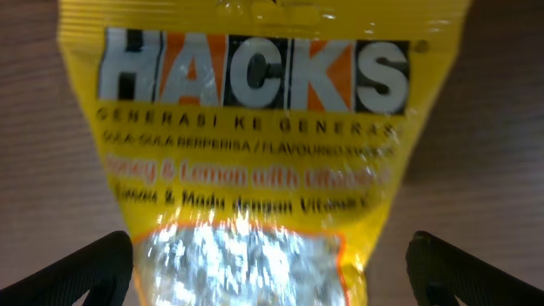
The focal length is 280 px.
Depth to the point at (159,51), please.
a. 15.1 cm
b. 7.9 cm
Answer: b.
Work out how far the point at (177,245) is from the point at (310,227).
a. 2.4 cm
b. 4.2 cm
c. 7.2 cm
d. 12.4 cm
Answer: b.
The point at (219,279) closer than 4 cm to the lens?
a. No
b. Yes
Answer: a.
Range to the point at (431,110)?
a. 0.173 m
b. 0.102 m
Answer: b.
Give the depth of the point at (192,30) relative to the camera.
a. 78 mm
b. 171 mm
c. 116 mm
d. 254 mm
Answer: a.
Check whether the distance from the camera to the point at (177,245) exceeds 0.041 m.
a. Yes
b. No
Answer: a.
